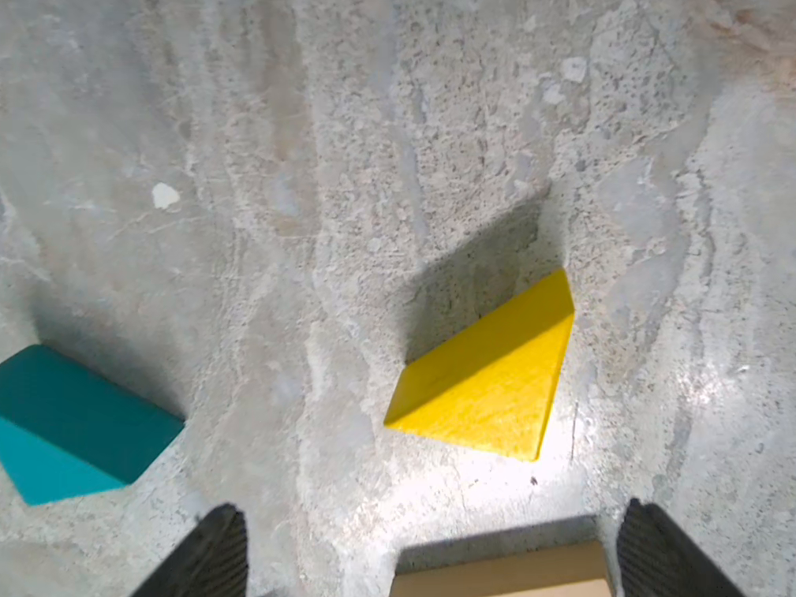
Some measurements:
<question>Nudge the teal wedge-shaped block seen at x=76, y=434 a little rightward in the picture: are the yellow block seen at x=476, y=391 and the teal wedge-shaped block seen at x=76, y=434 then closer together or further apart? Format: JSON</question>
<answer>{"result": "closer together"}</answer>
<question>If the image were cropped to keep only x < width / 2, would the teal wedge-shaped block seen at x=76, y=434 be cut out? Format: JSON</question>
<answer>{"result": "no"}</answer>
